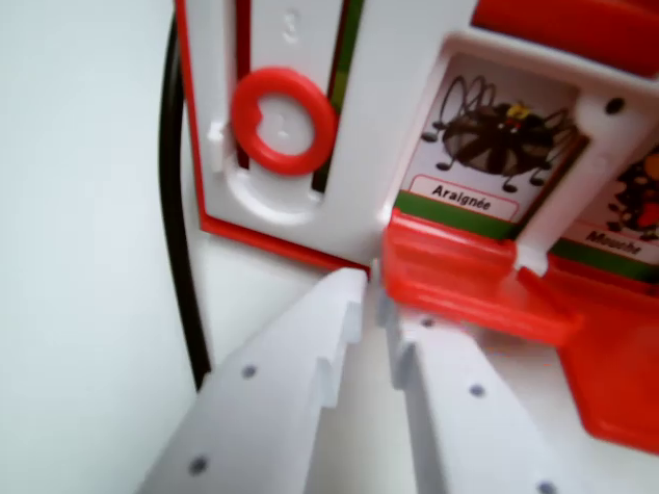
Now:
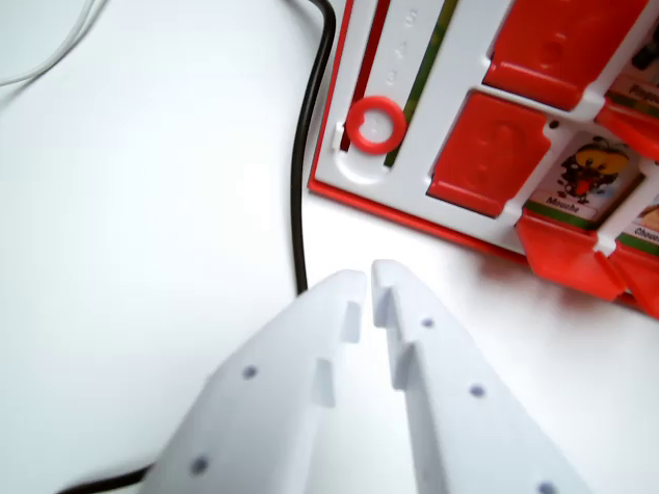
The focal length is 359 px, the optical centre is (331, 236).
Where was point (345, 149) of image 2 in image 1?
[244, 165]
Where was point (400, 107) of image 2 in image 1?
[319, 87]
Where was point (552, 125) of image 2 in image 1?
[610, 108]
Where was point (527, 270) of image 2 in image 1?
hidden
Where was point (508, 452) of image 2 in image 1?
on the gripper
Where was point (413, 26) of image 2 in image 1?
out of view
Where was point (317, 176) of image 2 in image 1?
[209, 209]
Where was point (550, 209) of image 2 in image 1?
[593, 249]
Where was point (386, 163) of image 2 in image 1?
[313, 187]
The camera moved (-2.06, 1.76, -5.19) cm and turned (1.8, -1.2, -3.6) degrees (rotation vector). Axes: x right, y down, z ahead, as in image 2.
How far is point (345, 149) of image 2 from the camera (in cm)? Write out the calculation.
Same point in image 1: (244, 165)
Lens distortion: small
Without the rotation = (244, 165) rotated by (-1.8, 1.2, 3.6) degrees = (257, 172)
Disparity in x = 257 − 345 = -88 px
Pixels from centre = 257 − 331 = -74 px
Depth = (focal length × move right − pixels from centre × move ahead) / disparity = (359 × (-2.06) − (-74) × (-5.19)) / (-88) = (-739.54 − 384.06) / (-88) = -1123.6 / (-88) = 12.8 cm
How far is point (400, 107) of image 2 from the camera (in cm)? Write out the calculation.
Same point in image 1: (319, 87)
Lens distortion: small
Without the rotation = (319, 87) rotated by (-1.8, 1.2, 3.6) degrees = (336, 100)
Disparity in x = 336 − 400 = -64 px
Pixels from centre = 336 − 331 = 5 px
Depth = (focal length × move right − pixels from centre × move ahead) / disparity = (359 × (-2.06) − 5 × (-5.19)) / (-64) = (-739.54 − (-25.95)) / (-64) = -713.59 / (-64) = 11.1 cm
